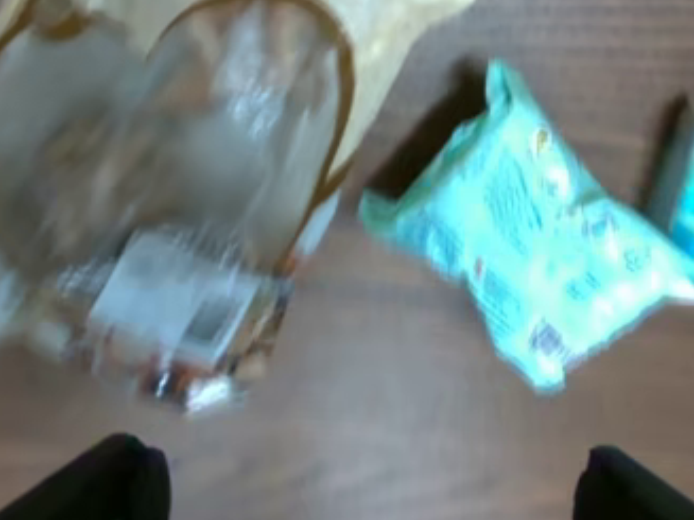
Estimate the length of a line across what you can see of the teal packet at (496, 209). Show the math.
Physical span ≈ 11.3 cm
Edges: (421, 128), (615, 339)
Apparent span = √((615 − 421)² + (339 − 128)²) = 287 px
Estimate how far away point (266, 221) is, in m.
0.24
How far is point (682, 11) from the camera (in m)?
0.26
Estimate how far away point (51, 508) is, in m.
0.07
